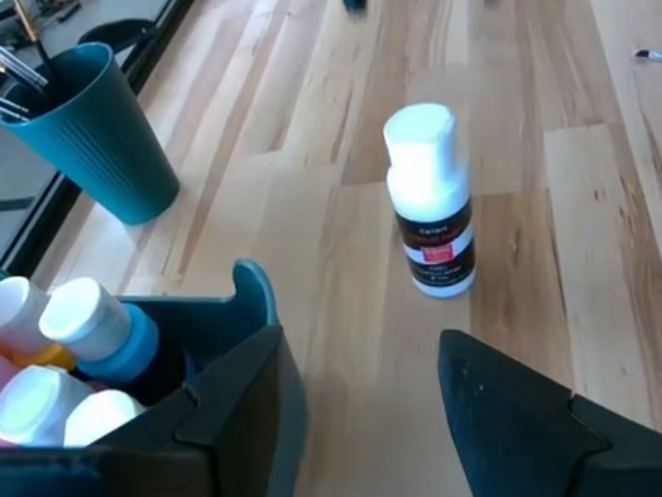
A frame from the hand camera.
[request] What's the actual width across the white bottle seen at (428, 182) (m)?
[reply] About 0.031 meters across.
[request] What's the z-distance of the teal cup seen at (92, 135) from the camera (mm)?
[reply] It's 296 millimeters away.
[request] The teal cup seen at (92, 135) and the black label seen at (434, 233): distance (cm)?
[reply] Close to 21.8 centimeters.
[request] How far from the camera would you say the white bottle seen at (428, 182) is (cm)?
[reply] Roughly 19.1 centimeters from the viewpoint.
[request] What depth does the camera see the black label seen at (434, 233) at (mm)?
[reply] The camera is 210 millimeters from the black label seen at (434, 233).
